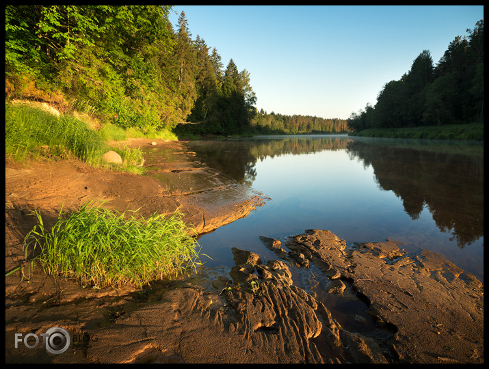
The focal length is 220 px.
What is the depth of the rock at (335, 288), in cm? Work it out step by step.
Edge pixels: (325, 287), (346, 287)
True size ≈ 30.7 cm
Apparent size = 346 - 325 = 21 px
Distance = focal length * true size / apparent size = 220 * 30.7 / 21 = 321.6 cm
